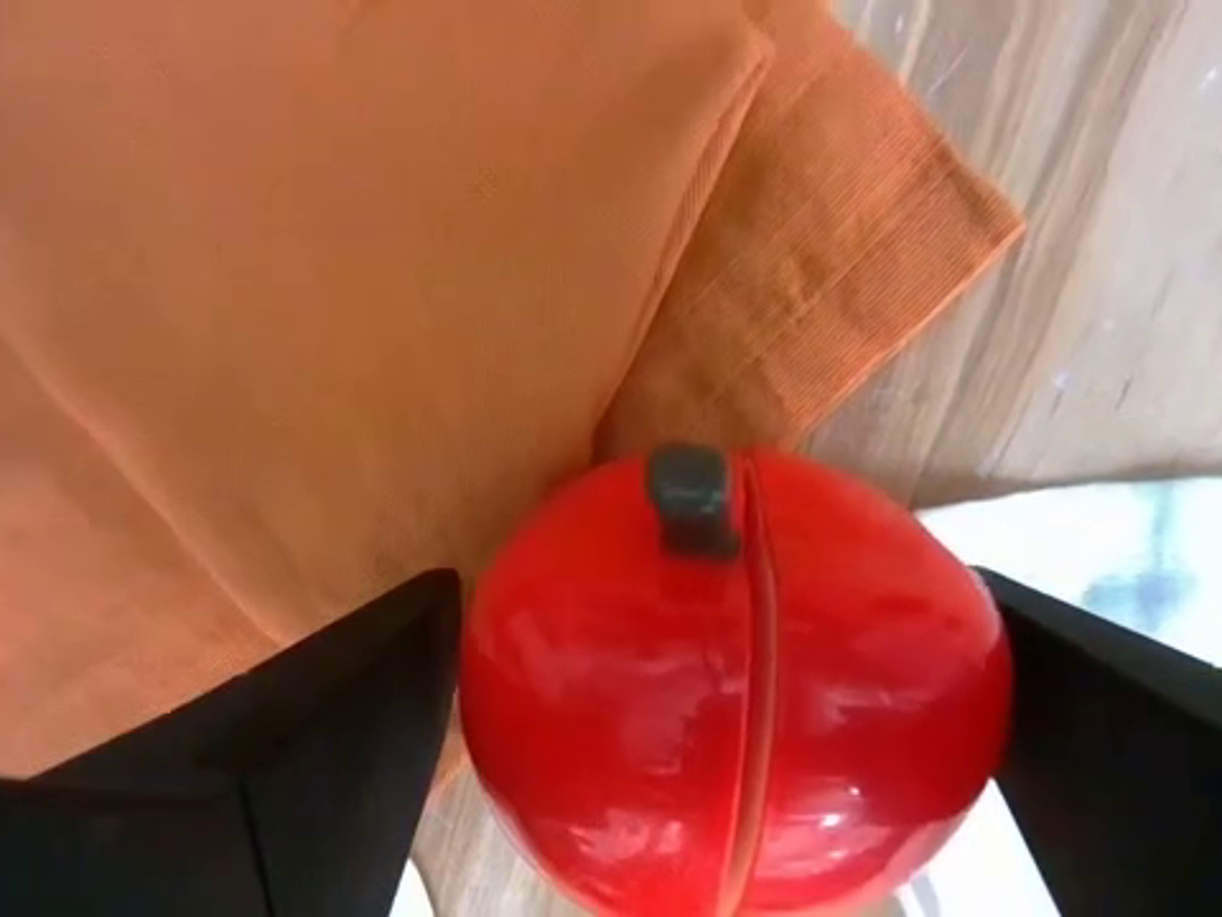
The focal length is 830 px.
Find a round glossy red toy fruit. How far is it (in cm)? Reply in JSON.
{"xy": [734, 686], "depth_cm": 7.5}
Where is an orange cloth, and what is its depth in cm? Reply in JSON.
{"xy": [263, 332], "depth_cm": 12.2}
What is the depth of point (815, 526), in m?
0.09
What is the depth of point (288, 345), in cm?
12.2
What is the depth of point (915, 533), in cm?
8.9
